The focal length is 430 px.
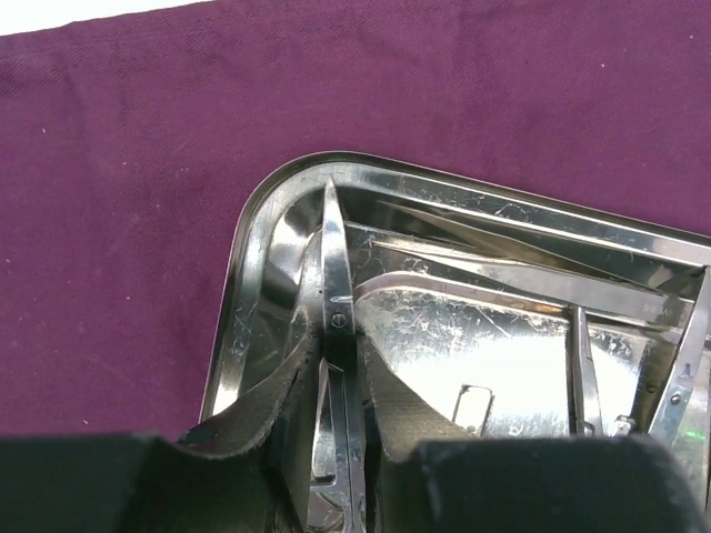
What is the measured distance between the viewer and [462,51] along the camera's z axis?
0.467 ft

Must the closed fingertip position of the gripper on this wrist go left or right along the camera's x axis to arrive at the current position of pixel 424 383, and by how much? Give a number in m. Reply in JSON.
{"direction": "right", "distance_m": 0.030}

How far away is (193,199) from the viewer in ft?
0.475

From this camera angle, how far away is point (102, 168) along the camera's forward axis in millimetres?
142

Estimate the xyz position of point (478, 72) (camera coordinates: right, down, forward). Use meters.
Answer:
(0.039, -0.066, 0.143)

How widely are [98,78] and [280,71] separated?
2.32 inches

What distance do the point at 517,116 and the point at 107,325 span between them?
15.8 cm

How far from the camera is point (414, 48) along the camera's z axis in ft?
0.465

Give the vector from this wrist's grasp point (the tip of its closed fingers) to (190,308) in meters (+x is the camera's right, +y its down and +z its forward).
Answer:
(-0.051, -0.011, 0.001)

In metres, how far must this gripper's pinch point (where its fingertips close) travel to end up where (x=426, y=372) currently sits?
0.033

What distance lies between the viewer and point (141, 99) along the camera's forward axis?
5.51 inches

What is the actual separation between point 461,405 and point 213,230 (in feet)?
0.348

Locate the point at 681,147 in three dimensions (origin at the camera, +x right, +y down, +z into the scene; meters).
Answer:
(0.111, -0.043, 0.149)

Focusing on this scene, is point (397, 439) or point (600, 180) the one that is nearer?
point (397, 439)

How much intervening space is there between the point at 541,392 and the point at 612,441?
0.435 ft

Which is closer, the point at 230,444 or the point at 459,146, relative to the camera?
the point at 230,444

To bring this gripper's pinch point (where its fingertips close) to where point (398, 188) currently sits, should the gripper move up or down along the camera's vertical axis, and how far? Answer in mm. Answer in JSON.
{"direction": "up", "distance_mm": 51}

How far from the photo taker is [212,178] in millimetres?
144

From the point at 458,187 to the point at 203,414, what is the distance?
117 millimetres

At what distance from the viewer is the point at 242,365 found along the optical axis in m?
0.150

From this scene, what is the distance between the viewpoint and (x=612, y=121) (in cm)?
14.7

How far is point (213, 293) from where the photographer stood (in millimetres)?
149

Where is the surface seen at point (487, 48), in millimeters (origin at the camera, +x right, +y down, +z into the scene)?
(41, -74, 143)
